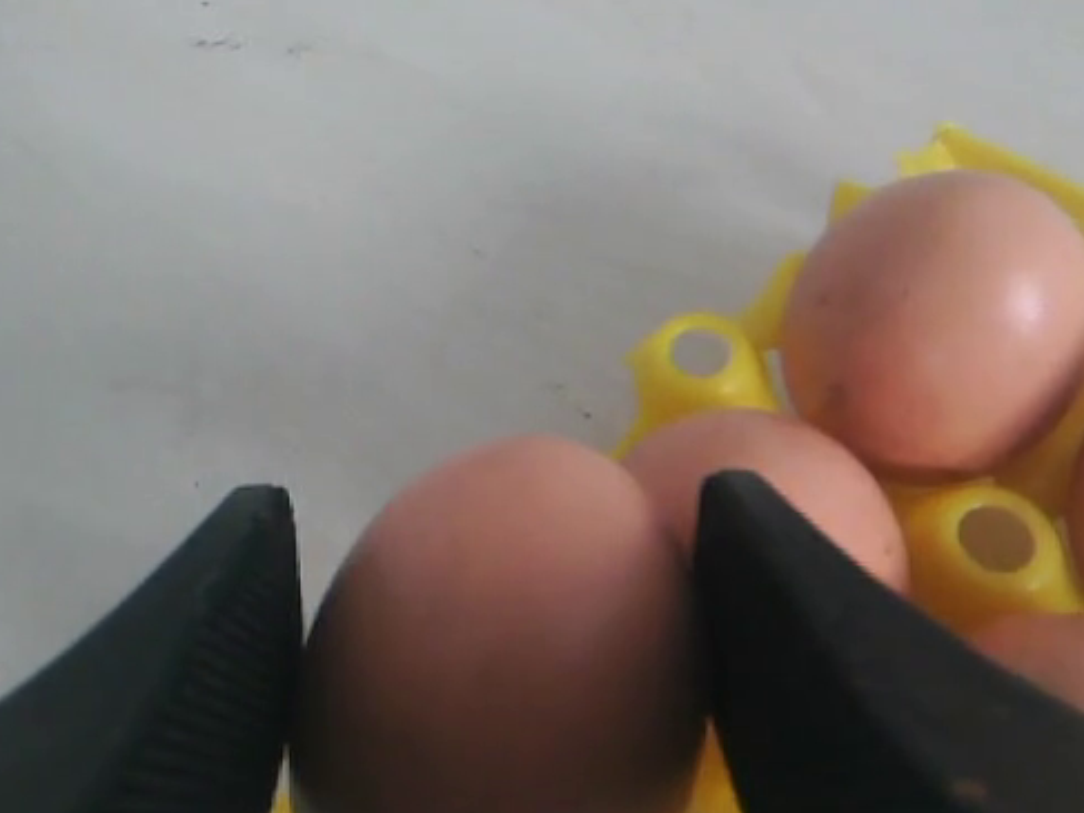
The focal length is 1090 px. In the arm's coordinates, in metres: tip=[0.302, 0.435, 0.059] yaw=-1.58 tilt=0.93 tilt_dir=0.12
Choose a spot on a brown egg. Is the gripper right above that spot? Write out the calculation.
Brown egg: pixel (497, 658)
Spot straight below the gripper: (493, 561)
Offset right in the picture ≈ 0.003 m
Offset up in the picture ≈ -0.014 m
Picture right, in the arm's axes = (cos(yaw), sin(yaw)) = (cos(-1.58), sin(-1.58)) = (-0.009, -1.000)
Picture up, in the arm's axes = (-sin(yaw), cos(yaw)) = (1.000, -0.009)
Move = offset right × picture right + offset up × picture up = 0.003 × (-0.009, -1.000) + (-0.014) × (1.000, -0.009) = (-0.014, -0.003) m
New position = tip + move = (0.302, 0.435) + (-0.014, -0.003) = (0.288, 0.432) m
Distance to move = √((-0.014)² + (-0.003)²) = 0.014 m
Lined up (within 0.02 m)? 0.014 < 0.02, so yes
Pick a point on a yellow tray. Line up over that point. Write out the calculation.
Yellow tray: pixel (697, 364)
Spot straight below the gripper: (493, 561)
Offset right in the picture ≈ 0.028 m
Offset up in the picture ≈ 0.043 m
Picture right, in the arm's axes = (cos(yaw), sin(yaw)) = (cos(-1.58), sin(-1.58)) = (-0.009, -1.000)
Picture up, in the arm's axes = (-sin(yaw), cos(yaw)) = (1.000, -0.009)
Move = offset right × picture right + offset up × picture up = 0.028 × (-0.009, -1.000) + 0.043 × (1.000, -0.009) = (0.043, -0.028) m
New position = tip + move = (0.302, 0.435) + (0.043, -0.028) = (0.345, 0.407) m
Distance to move = √(0.043² + (-0.028)²) = 0.051 m
Lined up already (within 0.02 m)? 0.051 ≥ 0.02, so no
